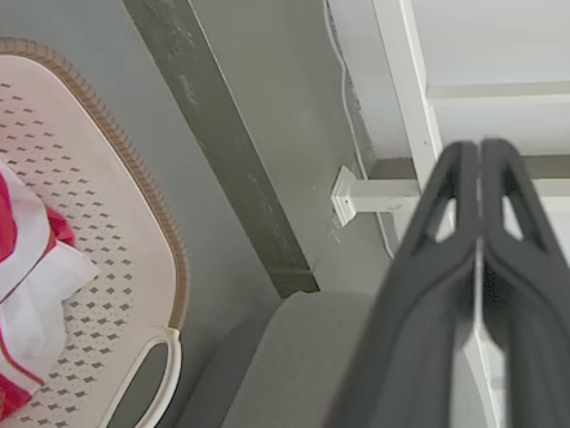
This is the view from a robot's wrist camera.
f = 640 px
depth of the surface at column 384, row 83	43.4 inches
nearer to lens (the surface at column 9, row 308 / the surface at column 169, row 29)	The surface at column 9, row 308
the surface at column 1, row 98 compared to the surface at column 359, row 57, nearer	The surface at column 1, row 98
nearest to cam (the surface at column 274, row 107|the surface at column 111, row 172)	The surface at column 111, row 172
